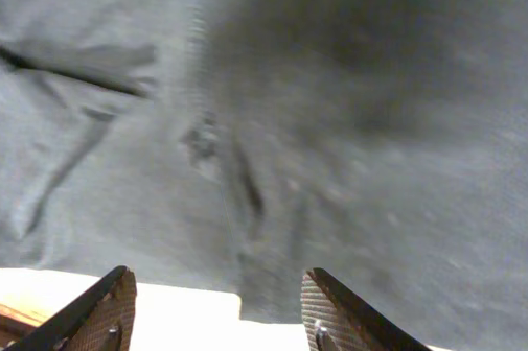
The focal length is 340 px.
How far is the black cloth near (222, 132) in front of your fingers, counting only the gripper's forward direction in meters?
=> The gripper's remaining advance to be level with the black cloth near (222, 132) is 0.085 m.
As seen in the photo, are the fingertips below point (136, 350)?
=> No.
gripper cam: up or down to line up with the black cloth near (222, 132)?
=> Per the wrist feed, pointing the jaws at the black cloth near (222, 132) needs a move up.
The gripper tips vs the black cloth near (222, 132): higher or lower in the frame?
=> The gripper tips are lower in the frame.
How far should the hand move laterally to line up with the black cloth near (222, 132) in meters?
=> The lateral shift required before the jaws line up with the black cloth near (222, 132) is 0.002 m to the right.
